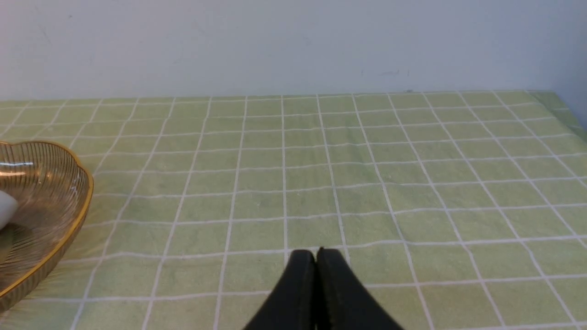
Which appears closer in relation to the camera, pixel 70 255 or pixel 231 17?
pixel 70 255

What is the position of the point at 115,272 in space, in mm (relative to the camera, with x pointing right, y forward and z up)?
(-138, 309, -73)

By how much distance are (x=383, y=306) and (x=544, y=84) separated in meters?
0.429

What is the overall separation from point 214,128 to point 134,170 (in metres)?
0.106

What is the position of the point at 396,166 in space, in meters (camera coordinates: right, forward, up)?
(0.093, 0.412, 0.006)

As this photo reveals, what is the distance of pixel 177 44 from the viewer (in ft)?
1.664

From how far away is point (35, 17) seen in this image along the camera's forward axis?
1.593 feet

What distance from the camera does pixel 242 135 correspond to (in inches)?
18.41

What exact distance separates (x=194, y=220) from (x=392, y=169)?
0.633 feet

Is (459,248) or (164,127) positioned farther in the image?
(164,127)

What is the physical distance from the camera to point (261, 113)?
0.509m

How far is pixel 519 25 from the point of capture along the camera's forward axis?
19.64 inches

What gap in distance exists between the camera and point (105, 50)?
0.511 m

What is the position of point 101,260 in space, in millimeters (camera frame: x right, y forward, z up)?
(-153, 318, -67)

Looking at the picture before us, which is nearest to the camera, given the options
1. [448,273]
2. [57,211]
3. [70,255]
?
[448,273]

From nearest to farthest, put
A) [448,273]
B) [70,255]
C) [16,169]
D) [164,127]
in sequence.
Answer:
[448,273], [70,255], [16,169], [164,127]

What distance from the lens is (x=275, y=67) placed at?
0.526 m

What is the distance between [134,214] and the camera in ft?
1.183

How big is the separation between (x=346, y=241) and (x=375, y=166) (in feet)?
0.360

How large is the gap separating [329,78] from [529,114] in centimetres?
24.3

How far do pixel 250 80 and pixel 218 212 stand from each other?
9.24 inches

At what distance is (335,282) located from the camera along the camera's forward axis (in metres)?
0.094

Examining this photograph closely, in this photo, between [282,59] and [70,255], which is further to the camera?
[282,59]
